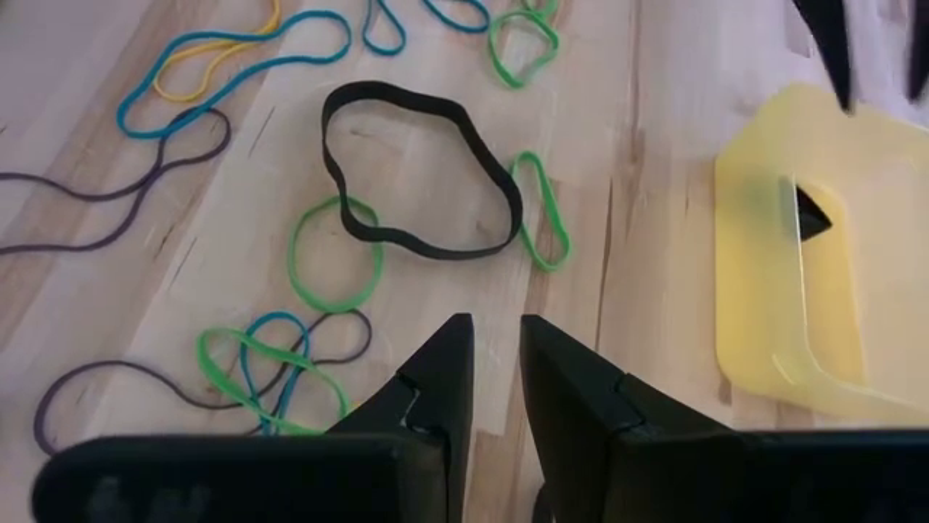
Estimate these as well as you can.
**Looking down from my wrist, is the bin near (828, 276) off to my left?**
No

**how far forward along the tool axis is the bin near (828, 276) relative to the finger tips
In metres, please. Leave out the unit.**
0.200

